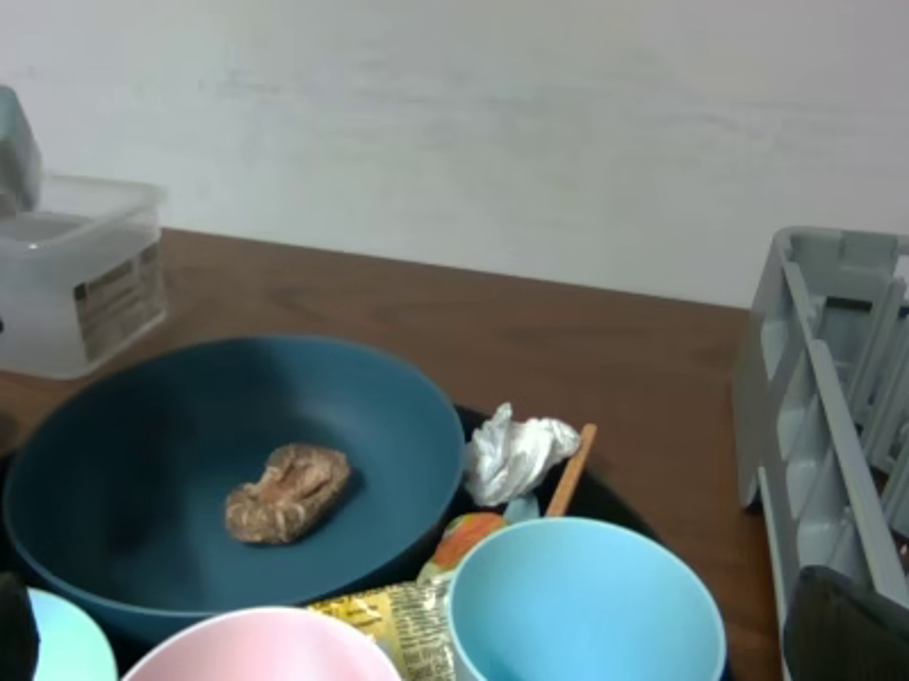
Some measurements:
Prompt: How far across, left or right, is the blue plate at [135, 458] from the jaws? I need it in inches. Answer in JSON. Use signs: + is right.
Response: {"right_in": -5.7}

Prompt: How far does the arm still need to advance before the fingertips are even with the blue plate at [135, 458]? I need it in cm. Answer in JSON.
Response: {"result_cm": 25.3}

